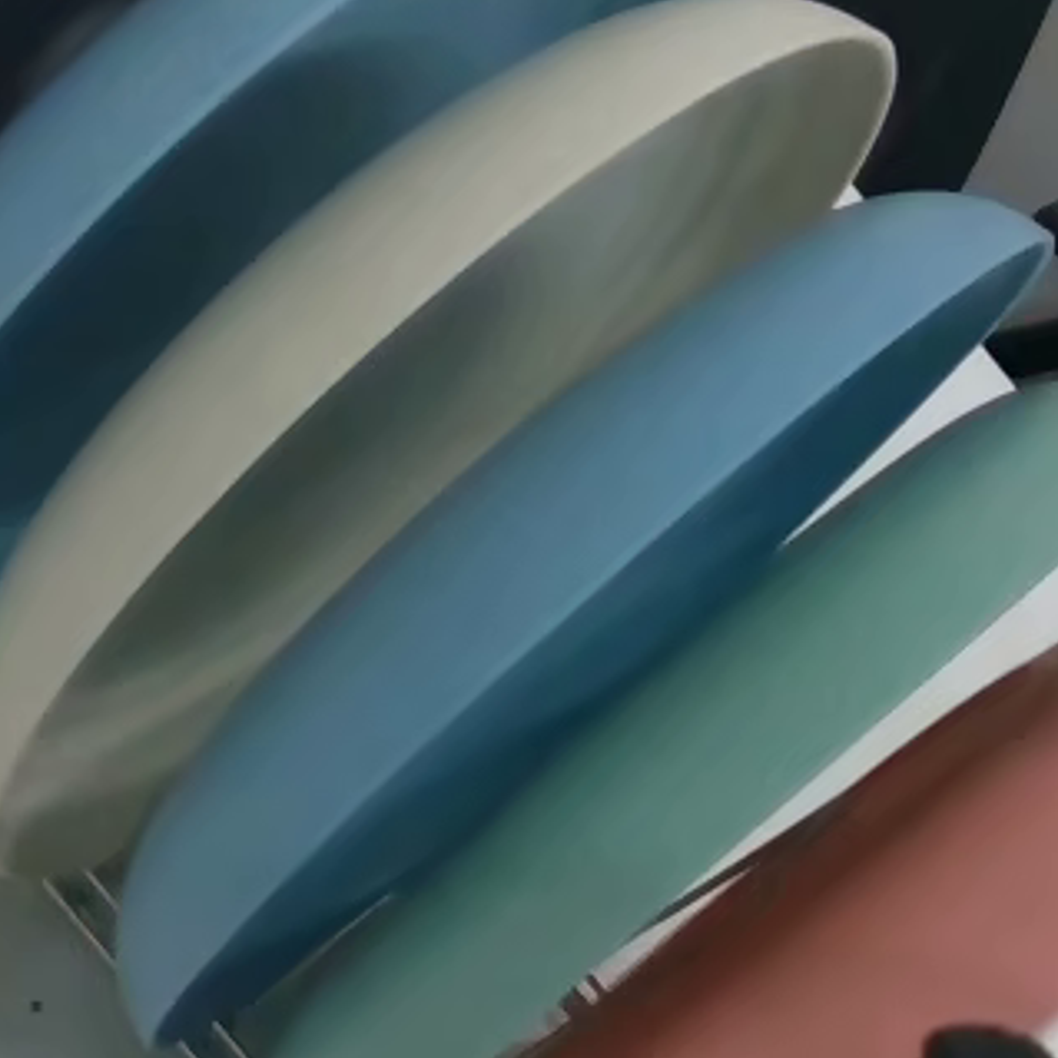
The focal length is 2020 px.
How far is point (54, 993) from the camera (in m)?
0.385
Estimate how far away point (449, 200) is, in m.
0.266
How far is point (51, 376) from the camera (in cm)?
35.9
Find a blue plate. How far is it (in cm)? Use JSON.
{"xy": [655, 489], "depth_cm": 26.6}
